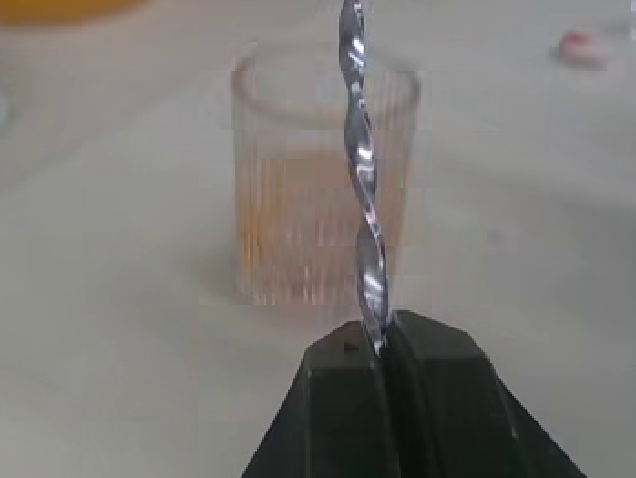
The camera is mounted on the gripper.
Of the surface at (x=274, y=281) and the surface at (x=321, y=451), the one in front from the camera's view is the surface at (x=321, y=451).
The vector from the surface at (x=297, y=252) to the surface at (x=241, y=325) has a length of 0.04 m.
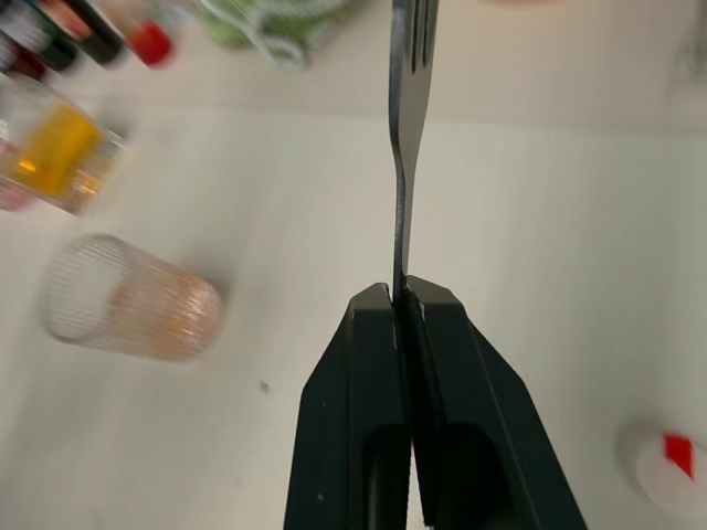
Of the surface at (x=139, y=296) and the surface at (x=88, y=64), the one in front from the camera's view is the surface at (x=139, y=296).
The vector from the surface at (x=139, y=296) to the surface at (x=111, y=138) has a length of 0.25 m.
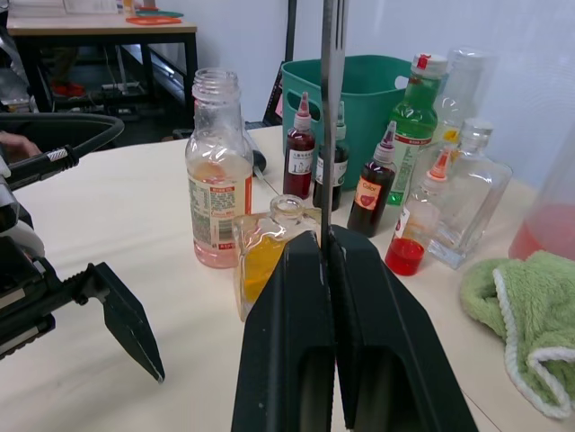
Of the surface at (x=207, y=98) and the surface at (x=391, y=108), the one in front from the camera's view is the surface at (x=207, y=98).
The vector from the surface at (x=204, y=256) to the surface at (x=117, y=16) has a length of 1.83 m.
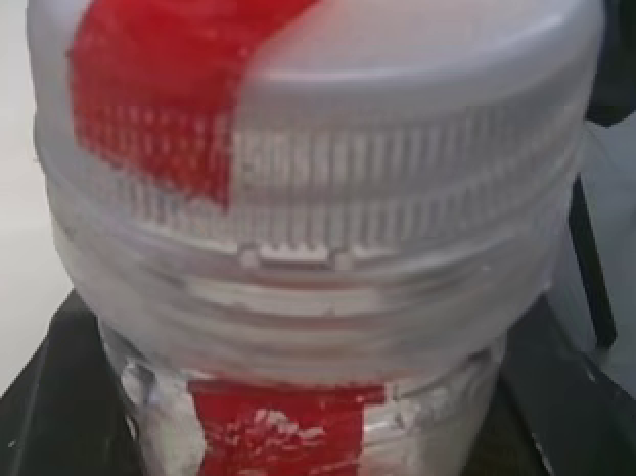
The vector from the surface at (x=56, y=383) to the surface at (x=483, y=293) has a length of 0.03 m.
